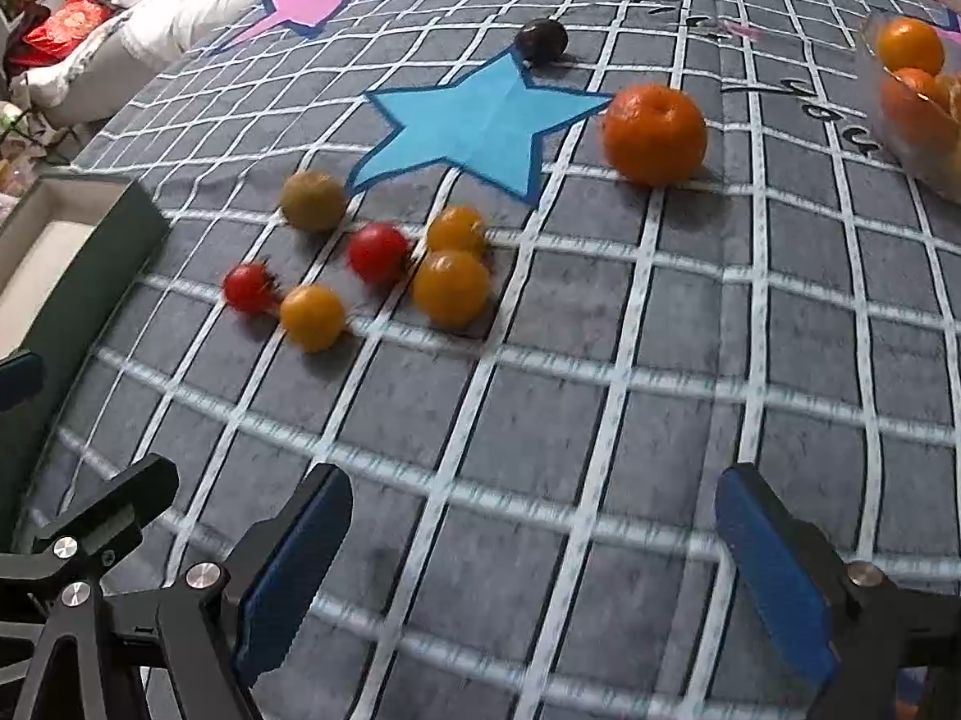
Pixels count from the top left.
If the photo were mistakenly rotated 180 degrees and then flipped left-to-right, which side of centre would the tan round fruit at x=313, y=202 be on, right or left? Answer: Left.
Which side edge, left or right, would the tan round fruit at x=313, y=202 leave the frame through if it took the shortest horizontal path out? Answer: Left.
